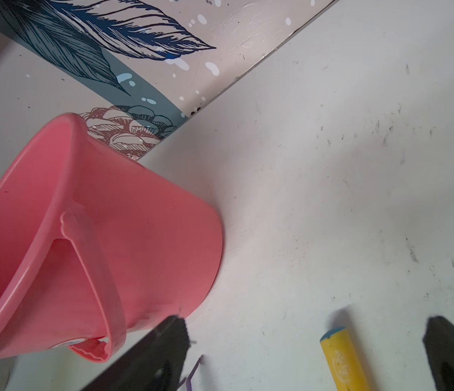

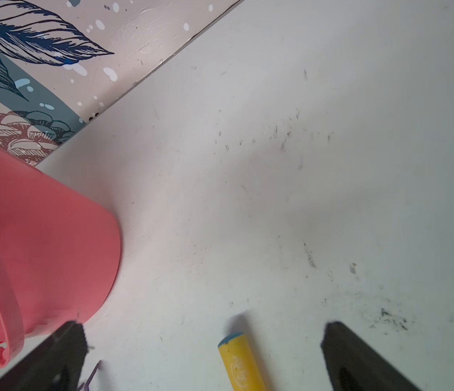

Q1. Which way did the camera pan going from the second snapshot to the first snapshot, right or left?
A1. Left.

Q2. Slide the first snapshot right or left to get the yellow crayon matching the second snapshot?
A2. Left.

